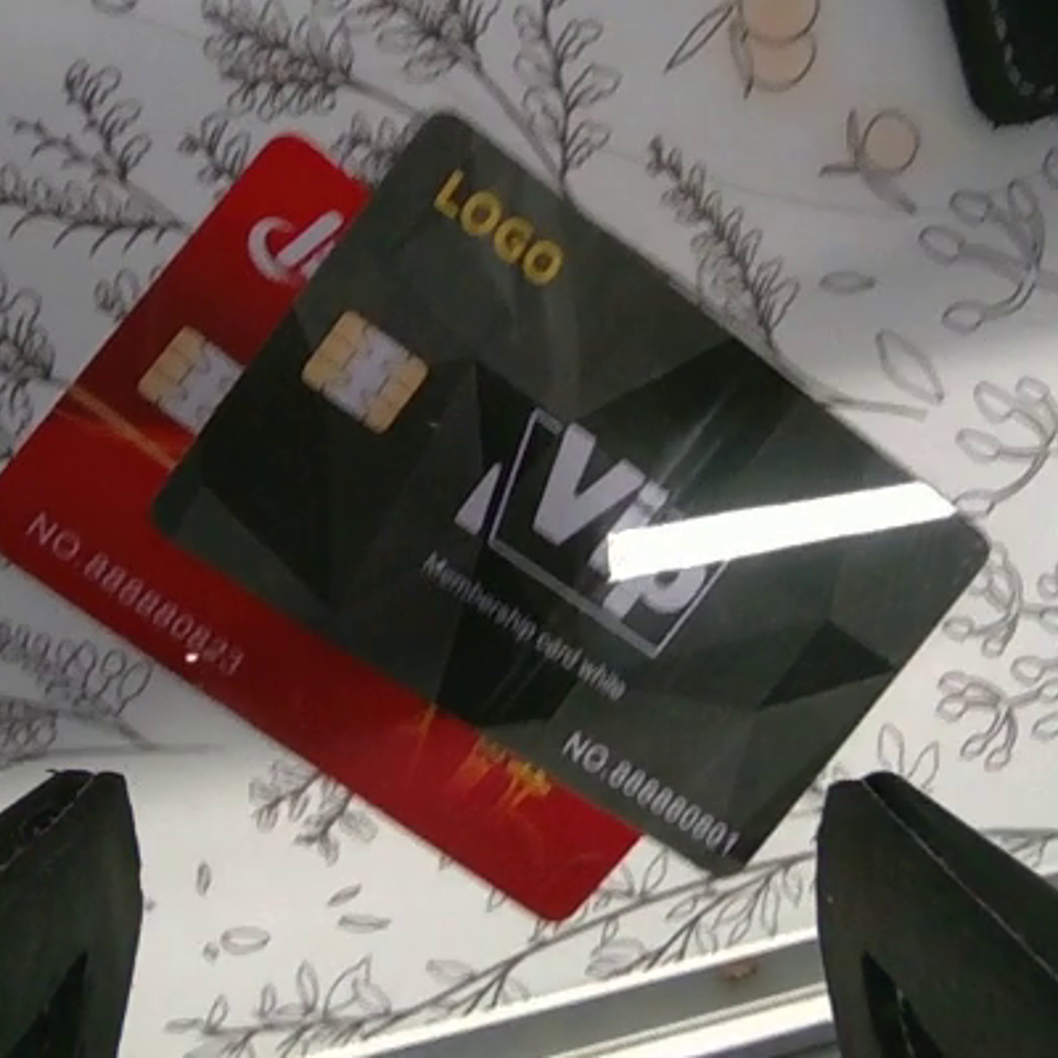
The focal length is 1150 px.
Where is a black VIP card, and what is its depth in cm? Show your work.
Position in the image: (509, 474)
Endpoints: (440, 706), (716, 324)
Size in pixels = √((716 − 440)² + (706 − 324)²) = 471 px
Real size ≈ 5.3 cm
Distance = focal length × real size ÷ size in pixels = 1150 × 5.3 ÷ 471 = 12.9 cm
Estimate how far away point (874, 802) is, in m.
0.08
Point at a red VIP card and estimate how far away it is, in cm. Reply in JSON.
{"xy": [538, 845], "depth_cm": 13.8}
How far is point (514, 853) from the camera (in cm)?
13.7
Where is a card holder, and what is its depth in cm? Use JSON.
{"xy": [1038, 54], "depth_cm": 12.4}
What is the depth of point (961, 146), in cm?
12.8
